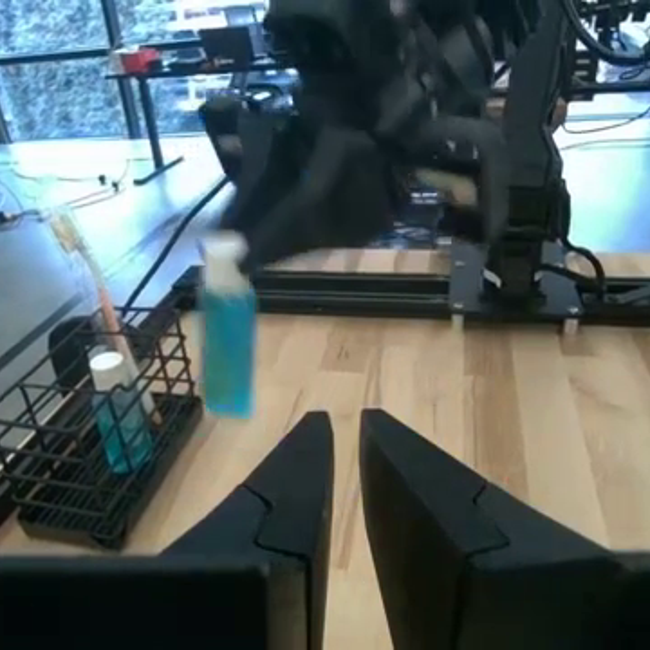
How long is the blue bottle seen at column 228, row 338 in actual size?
9.3cm
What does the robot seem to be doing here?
It seems to be moving a small bottle of blue liquid near a wire basket.
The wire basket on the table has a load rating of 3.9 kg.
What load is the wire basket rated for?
3.9 kg
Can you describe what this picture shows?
Seen from above a pair of black gripper jaws, a dark robot arm holds a small blue bottle with a white cap over a wooden tabletop, beside a black wire basket holding another bottle and a toothbrush.
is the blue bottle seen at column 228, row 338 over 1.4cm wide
yes
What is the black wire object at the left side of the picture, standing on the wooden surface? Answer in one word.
Basket
